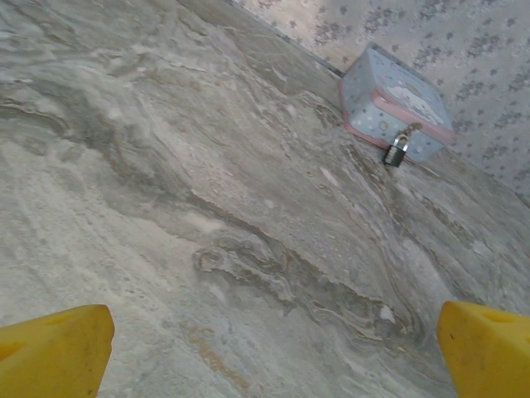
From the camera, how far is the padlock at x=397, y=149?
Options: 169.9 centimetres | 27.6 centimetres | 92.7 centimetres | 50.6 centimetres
50.6 centimetres
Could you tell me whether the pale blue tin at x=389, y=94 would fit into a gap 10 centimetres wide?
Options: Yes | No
No
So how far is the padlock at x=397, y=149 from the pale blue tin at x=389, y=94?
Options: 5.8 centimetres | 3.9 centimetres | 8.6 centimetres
8.6 centimetres
